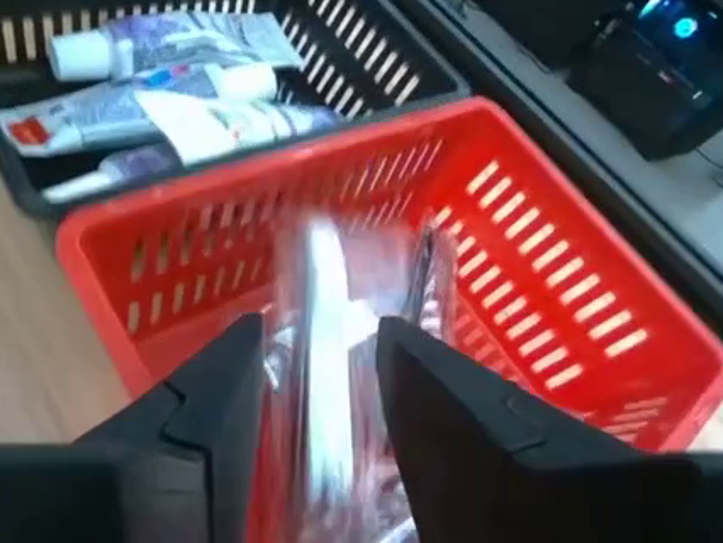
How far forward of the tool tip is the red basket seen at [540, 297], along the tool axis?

Roughly 74 mm.

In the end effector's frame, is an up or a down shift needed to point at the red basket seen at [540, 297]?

Down.

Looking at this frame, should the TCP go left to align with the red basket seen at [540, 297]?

No.

